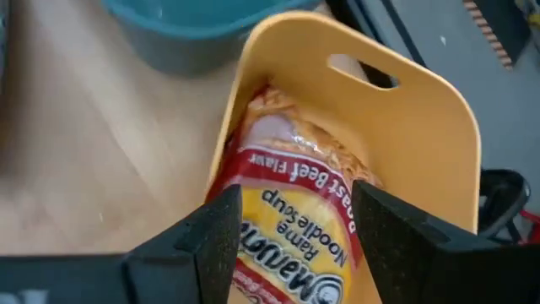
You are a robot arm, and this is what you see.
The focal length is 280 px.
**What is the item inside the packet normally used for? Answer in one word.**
Eating

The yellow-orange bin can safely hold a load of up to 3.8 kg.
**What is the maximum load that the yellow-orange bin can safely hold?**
The yellow-orange bin can safely hold up to 3.8 kg.

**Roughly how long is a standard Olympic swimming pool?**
50 metres

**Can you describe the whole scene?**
A yellow-orange bin with a handle slot holds a red and yellow packet of instant noodles, with dark gripper fingers reaching in from the bottom of the view. A teal container stands near the top on a light wooden-looking surface. Various dark items are blurred in the background on the right.

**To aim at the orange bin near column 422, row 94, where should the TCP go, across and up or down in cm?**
The move is 8.5 centimetres right and 3.0 centimetres up.

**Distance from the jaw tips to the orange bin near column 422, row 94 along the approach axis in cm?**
About 7.7 centimetres, forward only.

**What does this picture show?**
A gripper with two dark fingers is positioned over a packet of Maruchan ramen noodles that sits in a yellow-orange bin.

